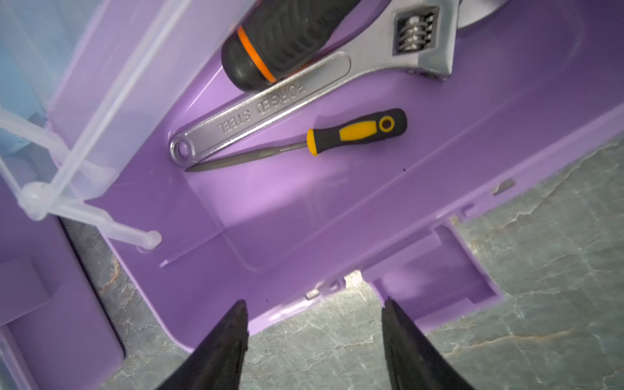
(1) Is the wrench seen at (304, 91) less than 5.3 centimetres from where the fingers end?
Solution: nope
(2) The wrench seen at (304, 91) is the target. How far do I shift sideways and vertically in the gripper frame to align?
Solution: left 0.7 centimetres, up 7.8 centimetres
